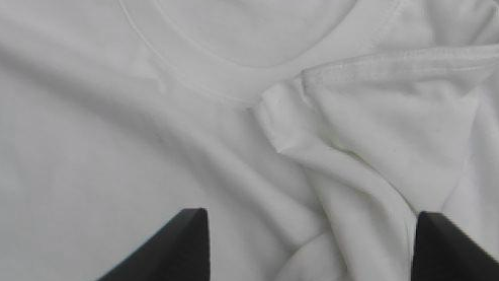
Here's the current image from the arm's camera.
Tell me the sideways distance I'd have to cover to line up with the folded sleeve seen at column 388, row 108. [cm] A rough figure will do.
right 4

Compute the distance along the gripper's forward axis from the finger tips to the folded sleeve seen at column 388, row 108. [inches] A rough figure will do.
5

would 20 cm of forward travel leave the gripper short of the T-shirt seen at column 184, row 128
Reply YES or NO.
NO.

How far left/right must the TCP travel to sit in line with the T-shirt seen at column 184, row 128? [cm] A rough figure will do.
left 7

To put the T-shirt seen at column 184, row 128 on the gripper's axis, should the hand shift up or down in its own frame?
down

